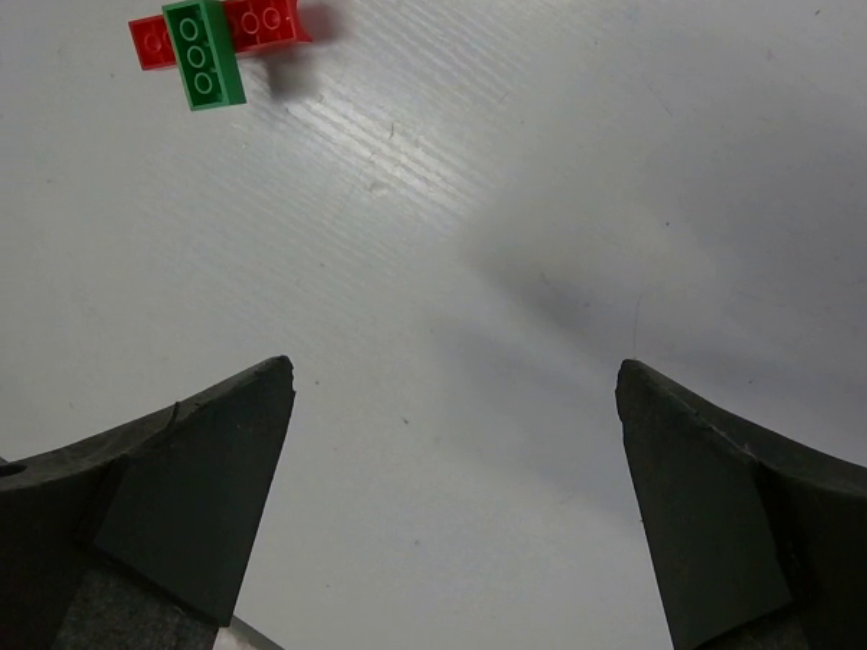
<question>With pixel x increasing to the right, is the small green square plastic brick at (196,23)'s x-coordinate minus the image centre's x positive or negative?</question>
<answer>negative</answer>
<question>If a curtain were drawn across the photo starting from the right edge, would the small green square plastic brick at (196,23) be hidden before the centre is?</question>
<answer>no</answer>
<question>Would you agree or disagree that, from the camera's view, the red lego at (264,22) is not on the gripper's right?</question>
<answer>agree</answer>
